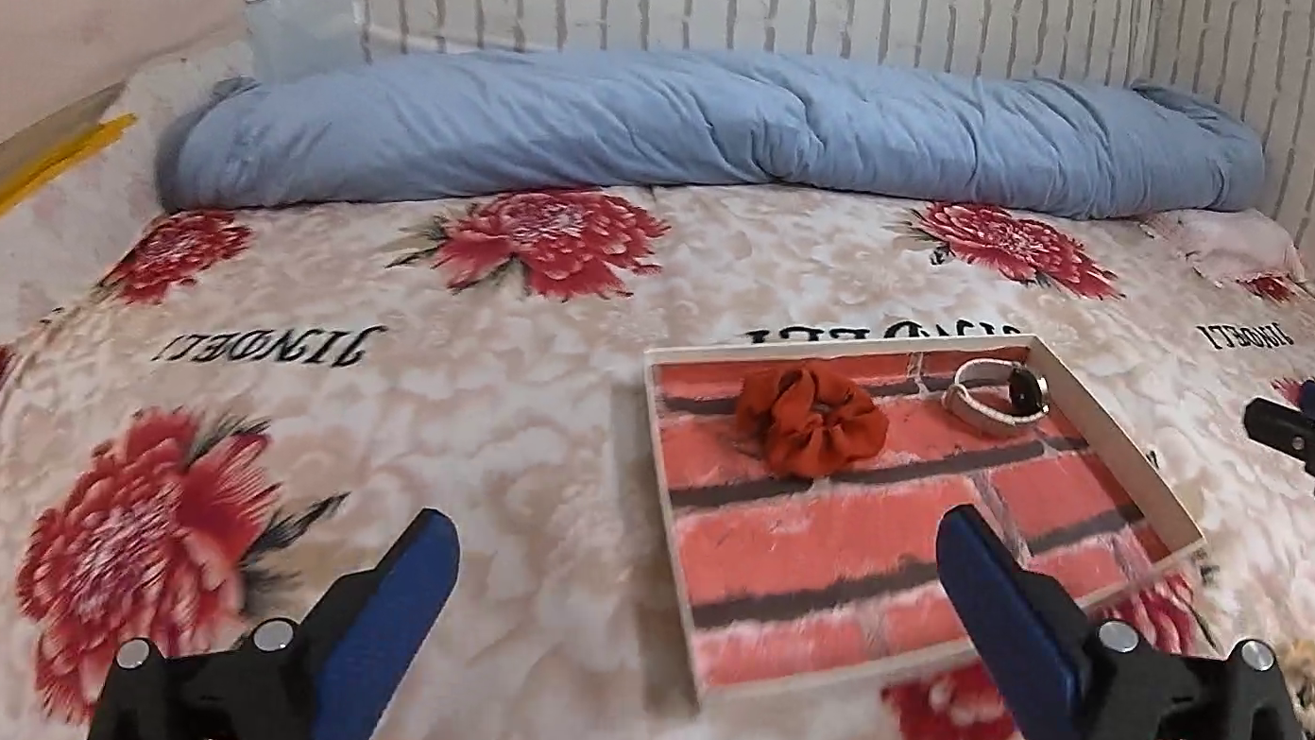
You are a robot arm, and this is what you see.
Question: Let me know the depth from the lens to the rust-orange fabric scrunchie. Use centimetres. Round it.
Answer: 34

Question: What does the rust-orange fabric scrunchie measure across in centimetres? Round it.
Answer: 9

